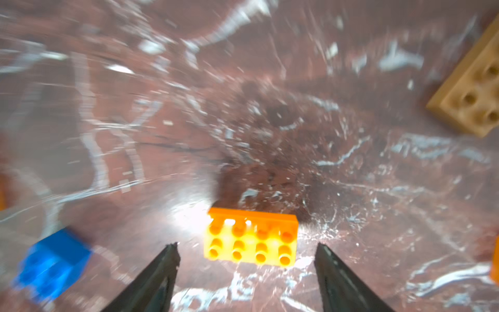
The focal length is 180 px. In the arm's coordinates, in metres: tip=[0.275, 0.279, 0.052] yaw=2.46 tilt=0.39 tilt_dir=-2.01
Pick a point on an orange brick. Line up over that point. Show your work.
Orange brick: pixel (247, 236)
Going straight down, the gripper lands at: (249, 234)
Error right in the picture ≈ -0.001 m
Error up in the picture ≈ -0.002 m
Picture right, in the arm's axes = (cos(yaw), sin(yaw)) = (cos(2.46), sin(2.46)) = (-0.777, 0.630)
Picture up, in the arm's axes = (-sin(yaw), cos(yaw)) = (-0.630, -0.777)
Move = error right × picture right + error up × picture up = -0.001 × (-0.777, 0.630) + (-0.002) × (-0.630, -0.777) = (0.002, 0.001) m
Goal = tip + move = (0.275, 0.279) + (0.002, 0.001) = (0.277, 0.280) m
Length of the move = √(0.002² + 0.001²) = 0.002 m
Lined up before moving (within 0.02 m)? 0.002 < 0.02, so yes
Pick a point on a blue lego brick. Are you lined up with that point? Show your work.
Blue lego brick: pixel (52, 265)
Going straight down, the gripper lands at: (249, 234)
Error right in the picture ≈ -0.145 m
Error up in the picture ≈ -0.032 m
Picture right, in the arm's axes = (cos(yaw), sin(yaw)) = (cos(2.46), sin(2.46)) = (-0.777, 0.630)
Picture up, in the arm's axes = (-sin(yaw), cos(yaw)) = (-0.630, -0.777)
Move = error right × picture right + error up × picture up = -0.145 × (-0.777, 0.630) + (-0.032) × (-0.630, -0.777) = (0.133, -0.066) m
Goal = tip + move = (0.275, 0.279) + (0.133, -0.066) = (0.408, 0.213) m
Length of the move = √(0.133² + (-0.066)²) = 0.148 m
Lined up (within 0.02 m)? 0.148 ≥ 0.02, so no
